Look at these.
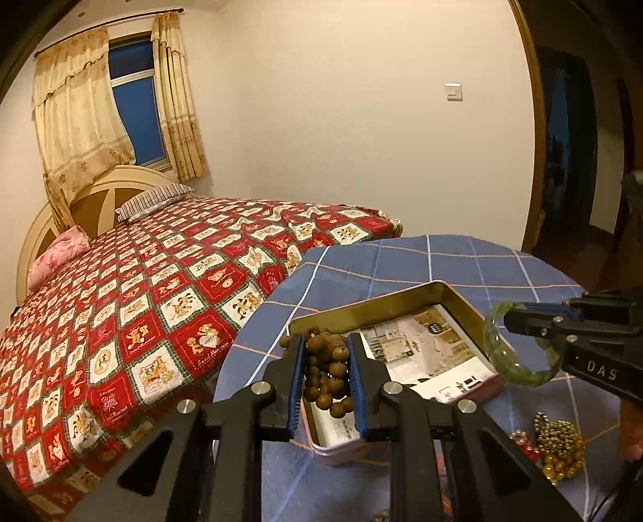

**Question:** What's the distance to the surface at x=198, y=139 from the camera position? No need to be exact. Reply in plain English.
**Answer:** 1.77 m from the camera.

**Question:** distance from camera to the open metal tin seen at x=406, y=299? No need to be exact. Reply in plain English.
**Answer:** About 0.29 m from the camera.

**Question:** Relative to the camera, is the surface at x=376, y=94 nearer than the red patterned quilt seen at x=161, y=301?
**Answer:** No

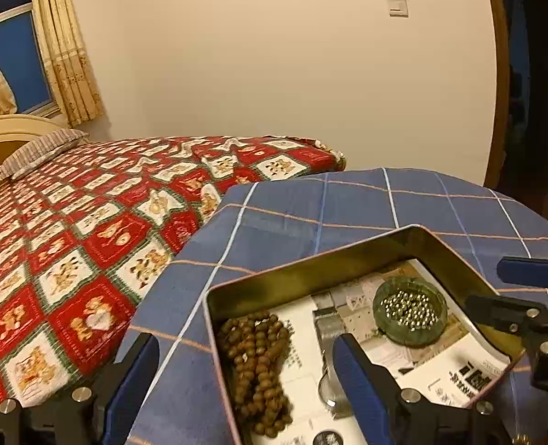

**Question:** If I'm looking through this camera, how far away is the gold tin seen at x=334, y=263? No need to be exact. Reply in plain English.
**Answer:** I'd estimate 0.22 m.

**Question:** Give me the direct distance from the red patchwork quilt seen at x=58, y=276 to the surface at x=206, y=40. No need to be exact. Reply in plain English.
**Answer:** Best guess: 1.71 m.

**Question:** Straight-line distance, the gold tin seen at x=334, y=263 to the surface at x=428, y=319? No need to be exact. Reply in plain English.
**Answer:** It's about 0.09 m.

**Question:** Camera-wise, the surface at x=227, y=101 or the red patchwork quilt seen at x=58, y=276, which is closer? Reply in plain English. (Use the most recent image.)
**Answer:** The red patchwork quilt seen at x=58, y=276 is closer to the camera.

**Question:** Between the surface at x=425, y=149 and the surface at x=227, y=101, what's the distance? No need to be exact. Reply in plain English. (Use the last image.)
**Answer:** Around 1.19 m, point to point.

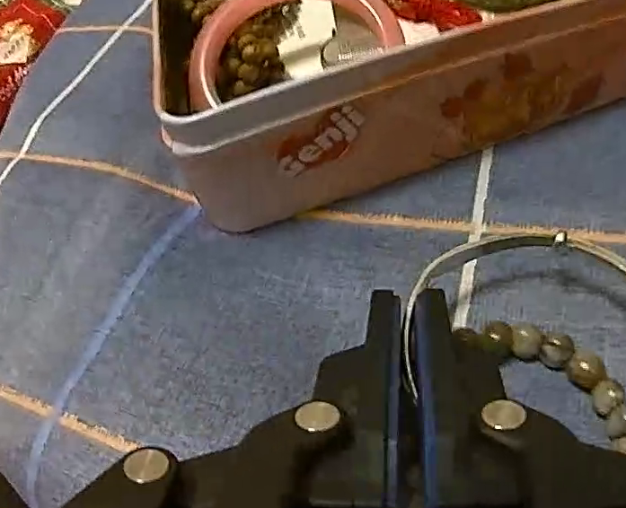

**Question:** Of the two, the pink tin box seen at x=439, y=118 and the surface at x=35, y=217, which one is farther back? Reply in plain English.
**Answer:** Looks like the surface at x=35, y=217.

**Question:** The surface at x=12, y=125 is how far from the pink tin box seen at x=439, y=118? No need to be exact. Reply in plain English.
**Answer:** Just about 0.19 m.

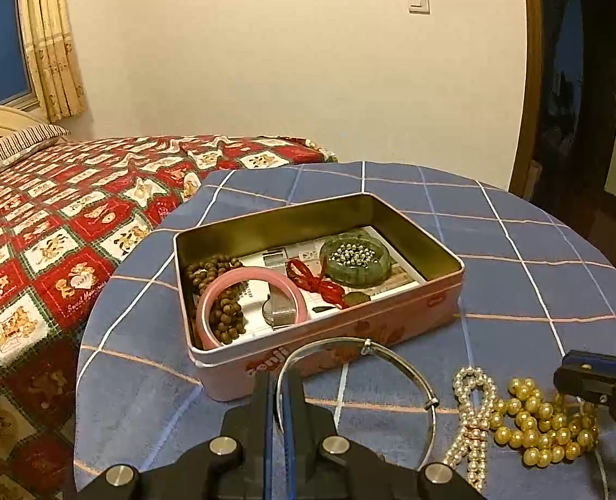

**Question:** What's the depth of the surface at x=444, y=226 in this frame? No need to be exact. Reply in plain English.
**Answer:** 0.37 m from the camera.

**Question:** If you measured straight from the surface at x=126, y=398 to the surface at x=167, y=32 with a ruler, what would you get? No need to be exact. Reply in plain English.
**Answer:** Somewhere around 2.20 m.

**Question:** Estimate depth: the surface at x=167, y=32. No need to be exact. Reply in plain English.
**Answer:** I'd say 1.63 m.

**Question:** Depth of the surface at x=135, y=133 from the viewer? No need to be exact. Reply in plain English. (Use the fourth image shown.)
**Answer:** The depth is 2.22 m.

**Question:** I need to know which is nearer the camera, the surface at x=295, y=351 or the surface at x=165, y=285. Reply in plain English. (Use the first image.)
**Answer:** I'd say the surface at x=295, y=351.

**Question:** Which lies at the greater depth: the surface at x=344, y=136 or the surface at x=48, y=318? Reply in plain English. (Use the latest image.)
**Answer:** The surface at x=344, y=136 is more distant.

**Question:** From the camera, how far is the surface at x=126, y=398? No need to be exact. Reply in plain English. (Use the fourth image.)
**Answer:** The depth is 0.17 m.

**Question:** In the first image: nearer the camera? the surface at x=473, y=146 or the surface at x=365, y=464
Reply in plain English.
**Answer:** The surface at x=365, y=464 is nearer the lens.

